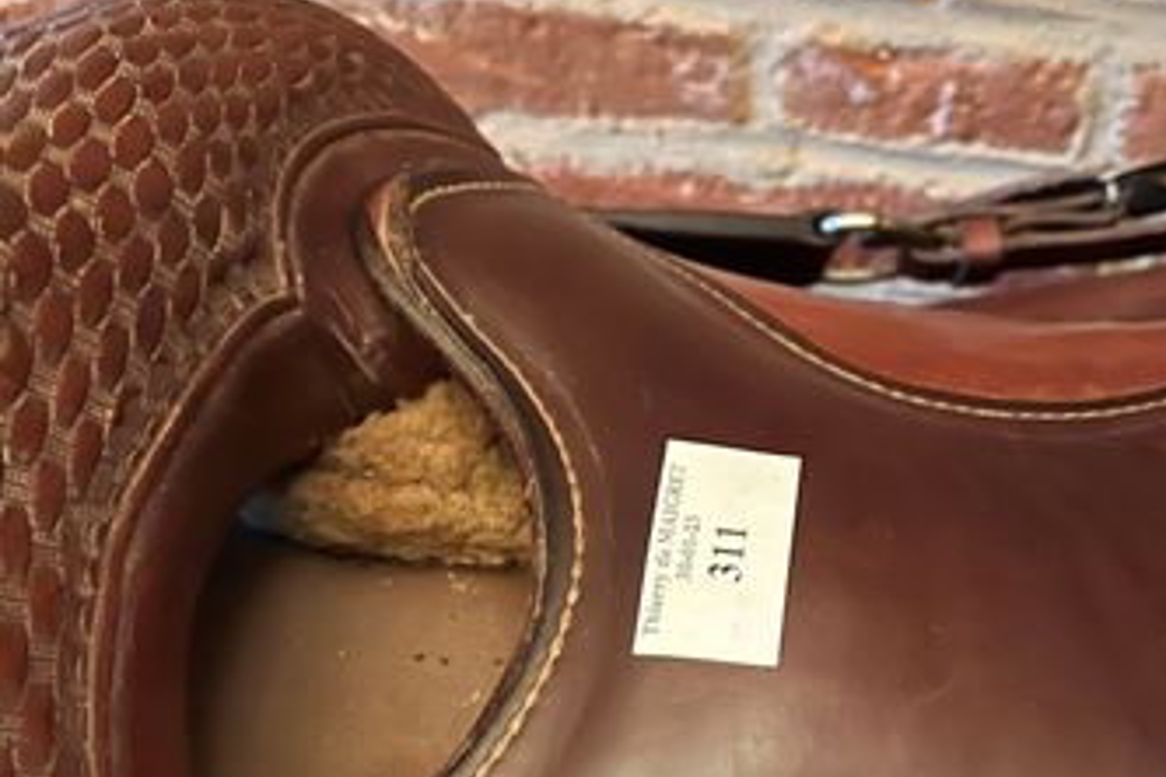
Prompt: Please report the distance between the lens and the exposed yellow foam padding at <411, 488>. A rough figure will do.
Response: approximately 24 inches

